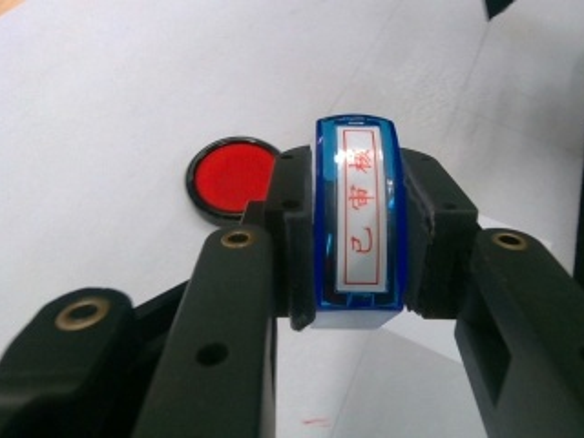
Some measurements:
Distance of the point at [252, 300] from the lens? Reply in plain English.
Around 2.5 inches.
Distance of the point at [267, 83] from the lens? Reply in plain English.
Around 12.9 inches.
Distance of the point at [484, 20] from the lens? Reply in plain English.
Around 15.2 inches.
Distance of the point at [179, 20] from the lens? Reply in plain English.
Around 14.4 inches.
